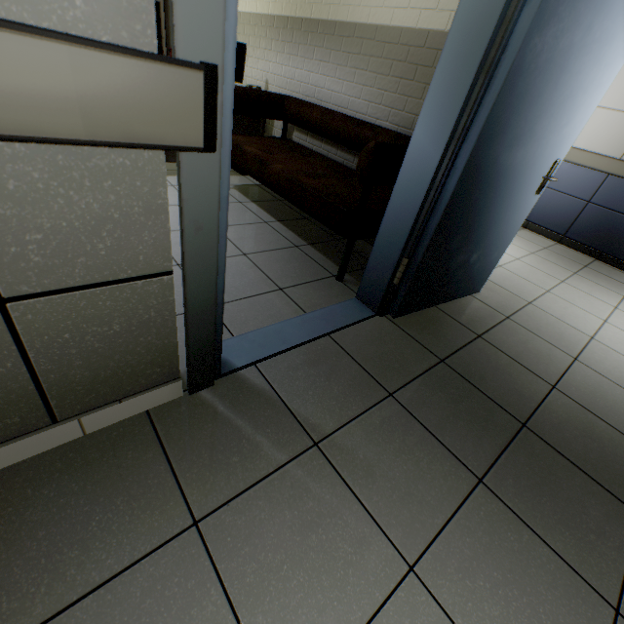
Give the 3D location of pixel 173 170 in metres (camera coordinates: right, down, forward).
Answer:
(-1.61, -1.64, 3.61)

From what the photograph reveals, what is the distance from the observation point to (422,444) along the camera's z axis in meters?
1.39

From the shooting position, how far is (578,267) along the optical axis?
3.86 meters

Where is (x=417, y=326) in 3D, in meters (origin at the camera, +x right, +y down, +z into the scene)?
(0.72, 0.10, 2.12)

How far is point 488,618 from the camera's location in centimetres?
95

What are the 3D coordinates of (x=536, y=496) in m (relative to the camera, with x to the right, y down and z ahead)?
(0.94, 0.77, 1.30)

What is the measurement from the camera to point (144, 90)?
0.65 meters

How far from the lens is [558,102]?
162 centimetres

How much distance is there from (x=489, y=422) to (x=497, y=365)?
523mm

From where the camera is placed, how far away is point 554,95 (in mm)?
1556

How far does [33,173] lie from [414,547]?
1.49 meters

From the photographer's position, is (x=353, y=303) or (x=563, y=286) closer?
(x=353, y=303)

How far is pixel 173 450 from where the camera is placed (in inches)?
45.1

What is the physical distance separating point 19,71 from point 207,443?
1131 mm

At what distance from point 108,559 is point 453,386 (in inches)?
63.8

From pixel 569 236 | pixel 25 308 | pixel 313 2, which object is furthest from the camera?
pixel 569 236

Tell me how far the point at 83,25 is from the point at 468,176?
5.17ft

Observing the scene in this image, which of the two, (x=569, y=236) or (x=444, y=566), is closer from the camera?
(x=444, y=566)

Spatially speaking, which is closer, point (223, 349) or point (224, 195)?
point (224, 195)

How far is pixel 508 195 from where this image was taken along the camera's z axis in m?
1.92

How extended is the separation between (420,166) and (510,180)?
0.65 metres

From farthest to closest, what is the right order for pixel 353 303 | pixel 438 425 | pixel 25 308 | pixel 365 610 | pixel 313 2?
1. pixel 313 2
2. pixel 353 303
3. pixel 438 425
4. pixel 365 610
5. pixel 25 308

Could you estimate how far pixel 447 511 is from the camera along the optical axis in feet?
3.86
